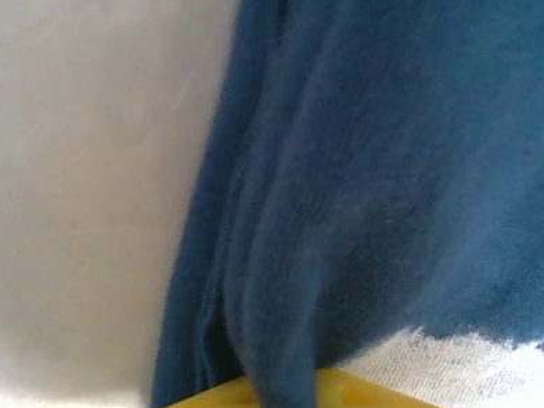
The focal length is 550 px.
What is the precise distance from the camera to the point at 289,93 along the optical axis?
7.1 centimetres

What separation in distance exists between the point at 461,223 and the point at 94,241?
5.5cm

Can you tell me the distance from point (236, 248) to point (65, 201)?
2.4cm

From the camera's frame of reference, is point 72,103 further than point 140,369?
No

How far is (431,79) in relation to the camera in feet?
0.244

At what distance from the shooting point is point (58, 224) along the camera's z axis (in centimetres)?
7.4

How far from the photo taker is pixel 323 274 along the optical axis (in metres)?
0.078

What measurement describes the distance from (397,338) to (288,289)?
0.096 feet

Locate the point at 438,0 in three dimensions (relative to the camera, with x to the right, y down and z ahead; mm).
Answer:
(22, -27, 71)

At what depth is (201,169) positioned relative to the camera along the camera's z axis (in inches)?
3.01

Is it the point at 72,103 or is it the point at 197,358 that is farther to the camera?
the point at 197,358

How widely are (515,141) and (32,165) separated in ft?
0.227

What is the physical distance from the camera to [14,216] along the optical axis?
2.83 inches

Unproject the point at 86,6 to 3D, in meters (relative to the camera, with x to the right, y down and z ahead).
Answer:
(-0.021, -0.023, 0.063)

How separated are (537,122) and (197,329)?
0.062 meters

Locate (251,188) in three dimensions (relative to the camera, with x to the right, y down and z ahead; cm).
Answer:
(-0.3, -0.2, 7.4)

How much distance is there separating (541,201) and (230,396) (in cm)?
6.0

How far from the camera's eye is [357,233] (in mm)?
78

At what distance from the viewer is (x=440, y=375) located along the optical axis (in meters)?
0.098

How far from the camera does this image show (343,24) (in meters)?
0.069
